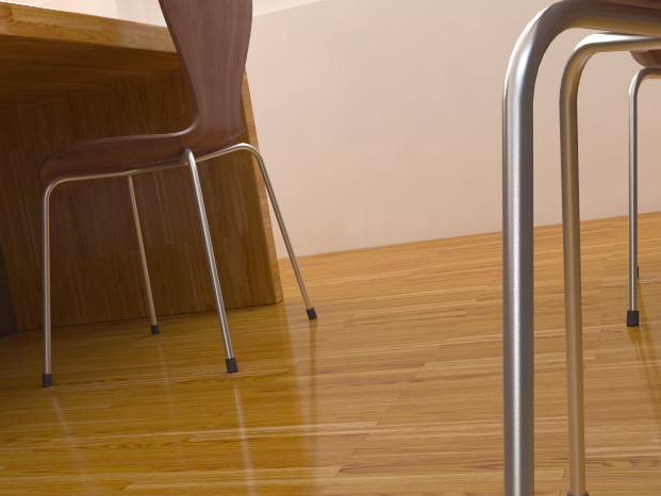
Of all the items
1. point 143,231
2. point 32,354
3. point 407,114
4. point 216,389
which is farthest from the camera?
point 407,114

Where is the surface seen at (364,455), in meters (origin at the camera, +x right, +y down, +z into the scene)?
(0.04, 0.22, 1.00)

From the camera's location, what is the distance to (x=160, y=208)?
2214mm

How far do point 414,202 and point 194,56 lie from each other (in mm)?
1538

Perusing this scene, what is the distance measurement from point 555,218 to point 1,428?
1.95 m

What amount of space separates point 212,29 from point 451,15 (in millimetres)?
1441

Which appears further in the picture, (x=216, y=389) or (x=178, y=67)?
(x=178, y=67)

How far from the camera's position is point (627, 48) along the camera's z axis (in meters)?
0.58

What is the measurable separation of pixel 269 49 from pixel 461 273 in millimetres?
1229

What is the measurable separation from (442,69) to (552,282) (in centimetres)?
121

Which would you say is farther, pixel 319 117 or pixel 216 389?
pixel 319 117

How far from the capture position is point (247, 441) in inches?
43.7

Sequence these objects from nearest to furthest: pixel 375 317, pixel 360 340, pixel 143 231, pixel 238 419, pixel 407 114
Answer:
pixel 238 419 < pixel 360 340 < pixel 375 317 < pixel 143 231 < pixel 407 114

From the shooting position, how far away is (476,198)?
9.67 feet

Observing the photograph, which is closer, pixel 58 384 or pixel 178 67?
pixel 58 384

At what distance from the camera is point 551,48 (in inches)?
111

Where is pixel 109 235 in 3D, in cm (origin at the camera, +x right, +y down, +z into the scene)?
(-54, -3, 226)

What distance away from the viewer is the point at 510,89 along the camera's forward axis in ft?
1.26

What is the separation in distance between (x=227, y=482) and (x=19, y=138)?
5.16 ft

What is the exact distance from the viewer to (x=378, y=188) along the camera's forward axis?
3036 millimetres

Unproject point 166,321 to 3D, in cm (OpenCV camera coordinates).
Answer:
(-38, 17, 215)

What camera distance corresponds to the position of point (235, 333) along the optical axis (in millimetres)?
1856

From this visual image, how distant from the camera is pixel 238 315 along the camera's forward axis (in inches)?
81.9
